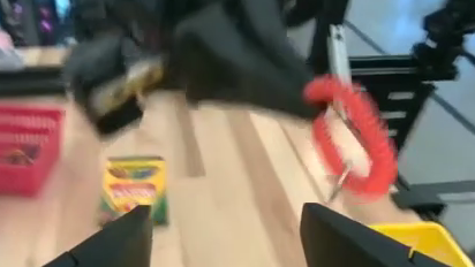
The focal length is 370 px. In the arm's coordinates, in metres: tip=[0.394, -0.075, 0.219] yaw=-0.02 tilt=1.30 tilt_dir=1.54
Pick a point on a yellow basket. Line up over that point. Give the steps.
Yellow basket: at (427, 237)
Where the gripper would land: below the picture
Gap right in the picture ≈ 0.205 m
Gap up in the picture ≈ 0.155 m
Picture right, in the arm's axes = (cos(yaw), sin(yaw)) = (cos(-0.02), sin(-0.02)) = (1.000, -0.020)
Picture up, in the arm's axes = (-sin(yaw), cos(yaw)) = (0.020, 1.000)
Move = gap right × picture right + gap up × picture up = 0.205 × (1.000, -0.020) + 0.155 × (0.020, 1.000) = (0.208, 0.151) m
Target = tip + move = (0.394, -0.075) + (0.208, 0.151) = (0.602, 0.076) m
Length of the move = √(0.208² + 0.151²) = 0.257 m
Lined up before moving (within 0.02 m)? 0.257 ≥ 0.02, so no
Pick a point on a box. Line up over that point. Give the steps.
Box: at (134, 176)
Where the gripper would land: below the picture
Gap right in the picture ≈ -0.081 m
Gap up in the picture ≈ 0.269 m
Picture right, in the arm's axes = (cos(yaw), sin(yaw)) = (cos(-0.02), sin(-0.02)) = (1.000, -0.020)
Picture up, in the arm's axes = (-sin(yaw), cos(yaw)) = (0.020, 1.000)
Move = gap right × picture right + gap up × picture up = -0.081 × (1.000, -0.020) + 0.269 × (0.020, 1.000) = (-0.076, 0.271) m
Target = tip + move = (0.394, -0.075) + (-0.076, 0.271) = (0.318, 0.196) m
Length of the move = √((-0.076)² + 0.271²) = 0.281 m
Lined up before moving (within 0.02 m)? 0.281 ≥ 0.02, so no
